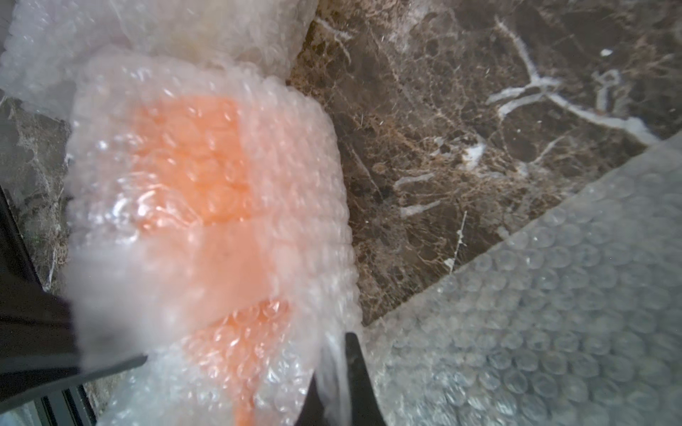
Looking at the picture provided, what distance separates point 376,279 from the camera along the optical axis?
0.144m

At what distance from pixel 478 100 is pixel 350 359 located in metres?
0.143

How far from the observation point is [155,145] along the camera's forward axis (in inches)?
2.83

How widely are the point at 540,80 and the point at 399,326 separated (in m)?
0.147

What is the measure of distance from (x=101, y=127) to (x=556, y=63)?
0.667 feet

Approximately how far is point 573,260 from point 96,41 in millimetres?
229

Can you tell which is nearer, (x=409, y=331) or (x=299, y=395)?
(x=299, y=395)

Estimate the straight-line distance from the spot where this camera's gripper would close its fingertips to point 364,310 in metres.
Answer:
0.051

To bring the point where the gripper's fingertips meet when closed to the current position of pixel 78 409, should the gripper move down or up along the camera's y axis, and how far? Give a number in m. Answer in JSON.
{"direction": "down", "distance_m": 0.113}

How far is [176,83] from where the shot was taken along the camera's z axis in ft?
0.258

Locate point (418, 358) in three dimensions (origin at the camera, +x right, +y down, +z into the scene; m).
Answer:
(0.042, 0.074, 0.128)

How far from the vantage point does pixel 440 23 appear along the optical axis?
0.492 ft

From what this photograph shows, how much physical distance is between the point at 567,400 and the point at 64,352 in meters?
0.195

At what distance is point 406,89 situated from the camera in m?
0.152

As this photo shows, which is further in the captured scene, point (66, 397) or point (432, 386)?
point (66, 397)

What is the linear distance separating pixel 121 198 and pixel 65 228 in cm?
28.4

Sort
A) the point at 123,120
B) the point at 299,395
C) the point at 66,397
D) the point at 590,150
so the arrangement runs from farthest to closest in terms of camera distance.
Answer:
the point at 66,397
the point at 590,150
the point at 299,395
the point at 123,120

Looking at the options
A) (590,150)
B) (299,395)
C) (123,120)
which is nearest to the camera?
(123,120)

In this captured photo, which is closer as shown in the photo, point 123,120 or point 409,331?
point 123,120

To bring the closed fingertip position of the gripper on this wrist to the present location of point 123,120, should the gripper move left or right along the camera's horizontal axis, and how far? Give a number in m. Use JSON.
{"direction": "left", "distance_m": 0.066}

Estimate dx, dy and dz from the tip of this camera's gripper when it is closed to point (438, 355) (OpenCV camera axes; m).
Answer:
(0.052, 0.020, 0.031)

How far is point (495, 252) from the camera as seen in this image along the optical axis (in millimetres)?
125

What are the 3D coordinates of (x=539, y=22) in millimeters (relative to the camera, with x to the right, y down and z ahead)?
(112, -99, 133)

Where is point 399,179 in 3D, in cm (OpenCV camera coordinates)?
(3.7, -1.8, 14.7)

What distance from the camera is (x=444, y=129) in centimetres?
14.2

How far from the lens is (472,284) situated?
0.125 metres

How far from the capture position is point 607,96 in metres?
0.120
